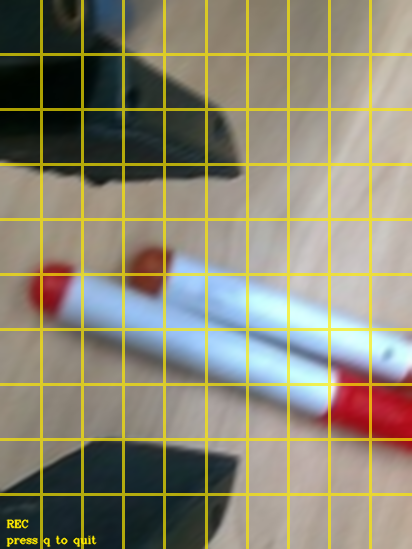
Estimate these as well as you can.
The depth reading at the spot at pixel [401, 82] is 9.7 inches.
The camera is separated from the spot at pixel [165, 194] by 8.2 inches.
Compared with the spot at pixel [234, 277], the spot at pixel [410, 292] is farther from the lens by 1.4 inches.
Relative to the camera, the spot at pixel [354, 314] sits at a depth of 8.7 inches.
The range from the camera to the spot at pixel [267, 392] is 7.6 inches.
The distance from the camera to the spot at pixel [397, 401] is 8.0 inches.
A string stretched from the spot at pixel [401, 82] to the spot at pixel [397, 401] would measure 4.7 inches.
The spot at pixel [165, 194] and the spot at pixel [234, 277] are 1.4 inches apart.
